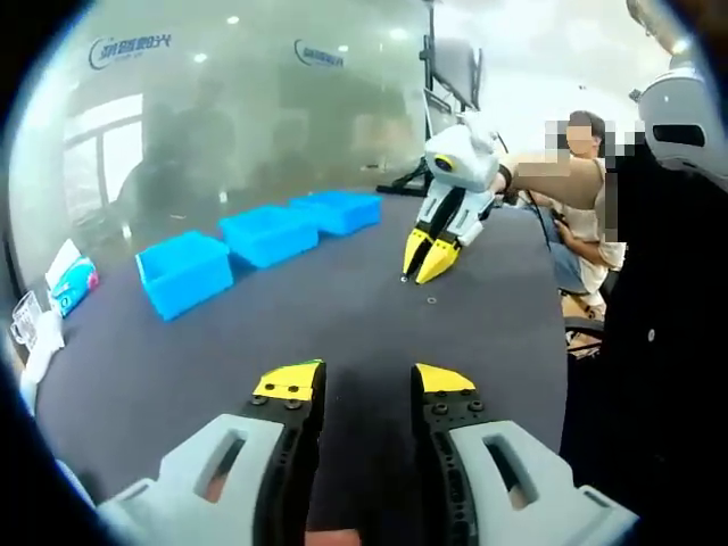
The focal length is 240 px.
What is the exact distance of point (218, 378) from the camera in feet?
0.476

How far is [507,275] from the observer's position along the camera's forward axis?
28.5cm

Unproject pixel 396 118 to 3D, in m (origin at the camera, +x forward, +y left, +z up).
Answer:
(1.009, -0.118, 0.700)

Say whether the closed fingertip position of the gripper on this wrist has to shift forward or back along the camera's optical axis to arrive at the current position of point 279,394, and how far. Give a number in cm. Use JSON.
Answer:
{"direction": "back", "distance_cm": 5.2}

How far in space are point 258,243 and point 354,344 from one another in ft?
0.622

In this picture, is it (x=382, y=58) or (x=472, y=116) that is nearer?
(x=472, y=116)

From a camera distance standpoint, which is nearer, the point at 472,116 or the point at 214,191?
the point at 472,116

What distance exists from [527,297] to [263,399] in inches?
10.96

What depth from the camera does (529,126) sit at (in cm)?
132.5

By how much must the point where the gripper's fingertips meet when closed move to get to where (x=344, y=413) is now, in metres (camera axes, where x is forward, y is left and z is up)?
(0.007, 0.015, -0.044)

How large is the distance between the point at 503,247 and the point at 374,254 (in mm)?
224

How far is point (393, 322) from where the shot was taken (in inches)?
8.46

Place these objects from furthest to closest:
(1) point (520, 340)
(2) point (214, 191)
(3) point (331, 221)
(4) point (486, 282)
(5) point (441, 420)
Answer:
(2) point (214, 191)
(3) point (331, 221)
(4) point (486, 282)
(1) point (520, 340)
(5) point (441, 420)

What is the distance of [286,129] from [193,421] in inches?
28.62

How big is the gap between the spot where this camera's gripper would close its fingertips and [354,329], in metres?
0.084

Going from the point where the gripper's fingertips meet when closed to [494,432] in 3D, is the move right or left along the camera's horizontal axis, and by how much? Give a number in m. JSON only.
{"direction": "right", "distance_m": 0.040}

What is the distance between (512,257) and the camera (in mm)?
336

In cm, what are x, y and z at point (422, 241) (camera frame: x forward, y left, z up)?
(28.6, -6.1, 2.7)

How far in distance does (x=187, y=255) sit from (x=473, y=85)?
1362 mm

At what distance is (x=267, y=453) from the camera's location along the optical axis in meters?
0.044

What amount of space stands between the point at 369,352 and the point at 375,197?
0.360m

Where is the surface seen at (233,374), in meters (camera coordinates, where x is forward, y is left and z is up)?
(0.151, 0.107, -0.085)

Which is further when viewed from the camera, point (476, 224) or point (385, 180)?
point (385, 180)

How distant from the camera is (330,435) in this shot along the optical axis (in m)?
0.116

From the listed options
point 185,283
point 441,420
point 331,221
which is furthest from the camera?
point 331,221

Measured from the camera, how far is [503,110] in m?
1.348

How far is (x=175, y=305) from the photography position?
201 mm
